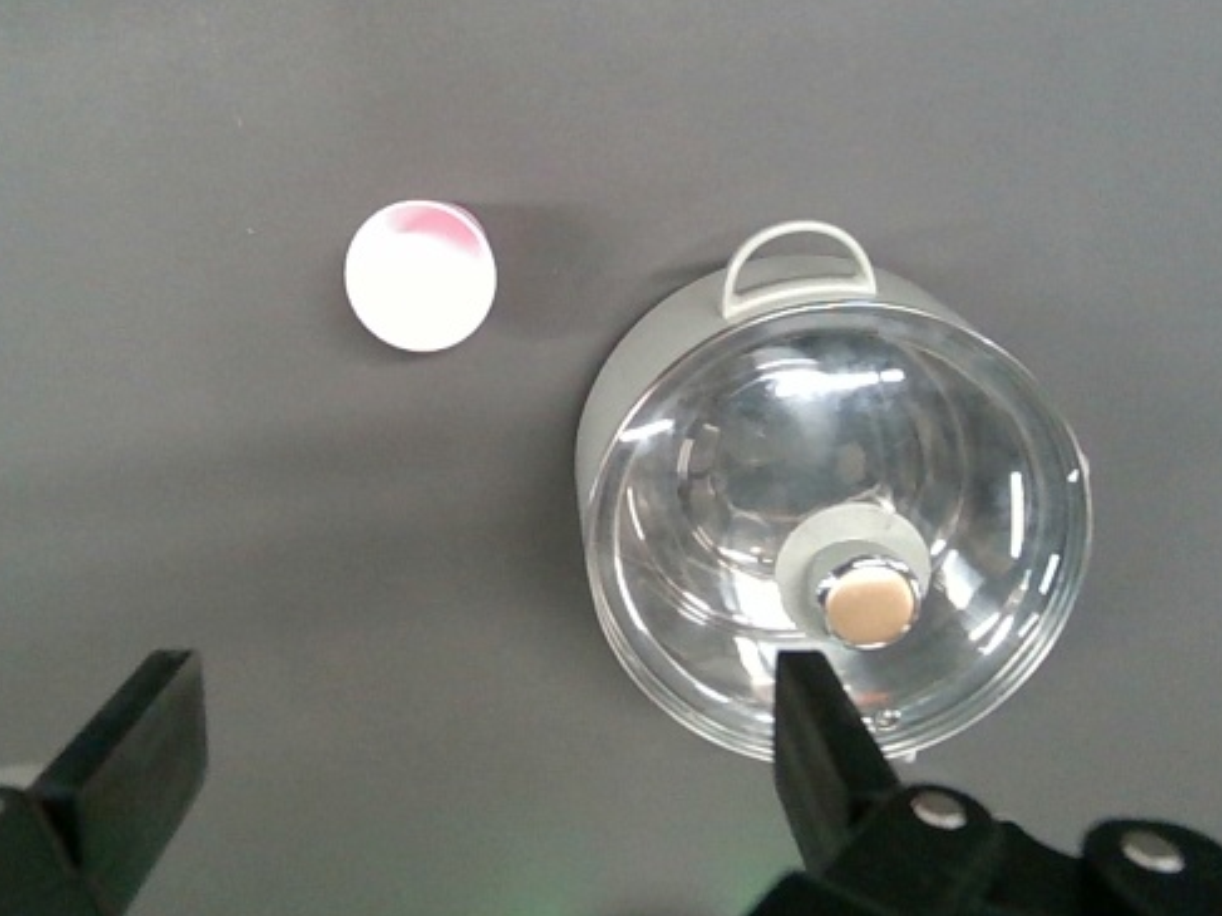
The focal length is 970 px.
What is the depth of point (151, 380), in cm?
59.2
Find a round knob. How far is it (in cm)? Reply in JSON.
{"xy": [869, 596], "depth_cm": 40.9}
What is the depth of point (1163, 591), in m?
0.609
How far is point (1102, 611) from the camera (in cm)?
61.3
